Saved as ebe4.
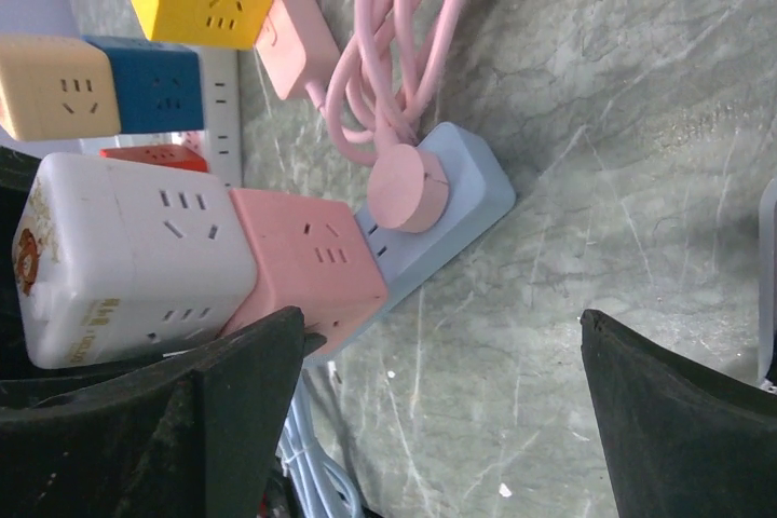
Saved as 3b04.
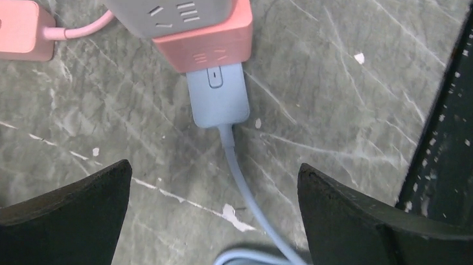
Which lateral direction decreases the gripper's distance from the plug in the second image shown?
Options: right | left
left
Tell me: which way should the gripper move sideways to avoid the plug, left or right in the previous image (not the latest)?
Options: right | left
right
